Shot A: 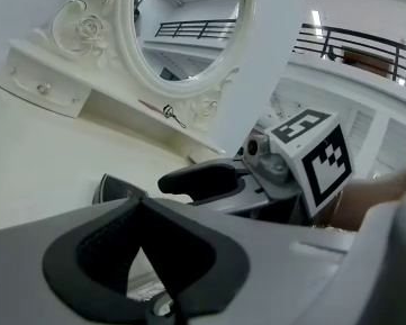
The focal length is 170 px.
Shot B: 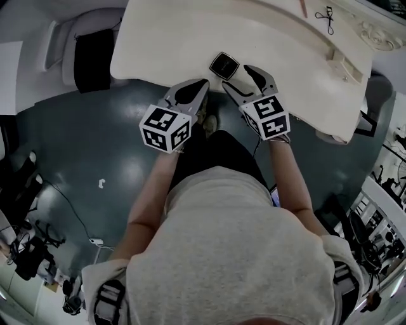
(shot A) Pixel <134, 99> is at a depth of 41.7 cm.
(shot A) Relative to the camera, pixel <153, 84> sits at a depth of 44.5 cm.
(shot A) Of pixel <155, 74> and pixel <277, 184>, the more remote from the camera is pixel <155, 74>.
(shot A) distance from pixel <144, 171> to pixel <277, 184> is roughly 23.7 cm
